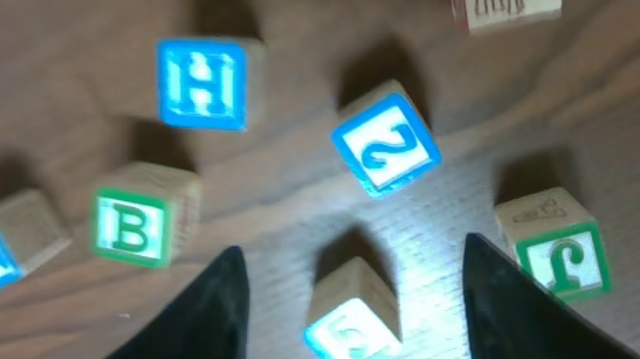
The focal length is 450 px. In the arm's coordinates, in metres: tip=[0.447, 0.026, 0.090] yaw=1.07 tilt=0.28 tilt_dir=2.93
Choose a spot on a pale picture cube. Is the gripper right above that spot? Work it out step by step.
Pale picture cube: pixel (548, 226)
Where the gripper would land: (358, 184)
Error right in the picture ≈ 0.069 m
Error up in the picture ≈ -0.016 m
Picture right, in the arm's axes = (cos(yaw), sin(yaw)) = (cos(1.07), sin(1.07)) = (0.480, 0.877)
Picture up, in the arm's axes = (-sin(yaw), cos(yaw)) = (-0.877, 0.480)
Move = error right × picture right + error up × picture up = 0.069 × (0.480, 0.877) + (-0.016) × (-0.877, 0.480) = (0.047, 0.053) m
Target = tip + move = (0.447, 0.026) + (0.047, 0.053) = (0.494, 0.079) m
Distance to move = √(0.047² + 0.053²) = 0.071 m
Lined up (within 0.02 m)? 0.071 ≥ 0.02, so no
